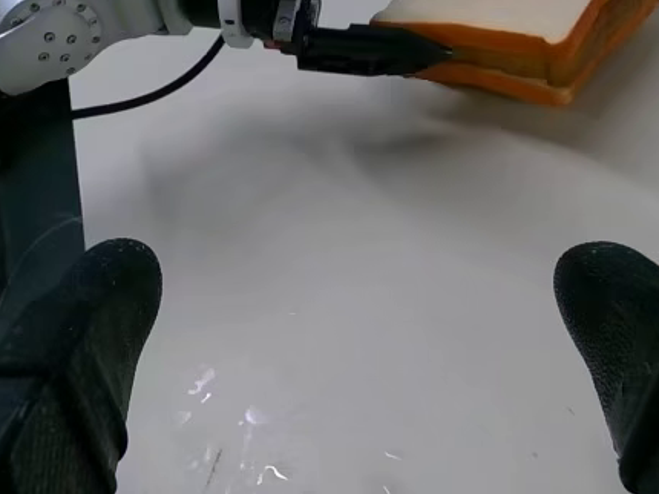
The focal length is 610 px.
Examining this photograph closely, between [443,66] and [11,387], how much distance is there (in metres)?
0.303

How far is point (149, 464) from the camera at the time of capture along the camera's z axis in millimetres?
243

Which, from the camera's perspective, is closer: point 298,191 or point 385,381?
point 385,381

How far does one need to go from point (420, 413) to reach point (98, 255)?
164 mm

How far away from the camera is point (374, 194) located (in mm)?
320

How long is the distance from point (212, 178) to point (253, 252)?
0.266ft

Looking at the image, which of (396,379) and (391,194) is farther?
(391,194)

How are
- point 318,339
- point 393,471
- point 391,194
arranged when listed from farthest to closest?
1. point 391,194
2. point 318,339
3. point 393,471

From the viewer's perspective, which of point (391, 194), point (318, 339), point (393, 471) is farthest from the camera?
point (391, 194)

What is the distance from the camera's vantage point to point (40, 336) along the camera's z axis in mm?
68

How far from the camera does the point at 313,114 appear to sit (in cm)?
39.2

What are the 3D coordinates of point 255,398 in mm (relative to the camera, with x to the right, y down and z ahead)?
(-31, 63, 252)

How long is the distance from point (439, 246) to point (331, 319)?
0.061m

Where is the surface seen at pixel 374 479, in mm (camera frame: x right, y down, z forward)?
(16, 81, 214)

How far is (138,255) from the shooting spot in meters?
0.093

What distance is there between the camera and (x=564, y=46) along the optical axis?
0.271 m

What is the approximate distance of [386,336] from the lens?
25.5cm

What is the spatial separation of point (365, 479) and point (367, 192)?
6.07 inches

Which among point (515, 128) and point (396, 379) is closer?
point (396, 379)

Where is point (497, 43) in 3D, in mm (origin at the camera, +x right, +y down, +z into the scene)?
(81, -98, 292)

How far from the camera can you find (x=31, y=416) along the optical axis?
59mm

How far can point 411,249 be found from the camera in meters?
0.286

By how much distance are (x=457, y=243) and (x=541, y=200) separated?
46 millimetres
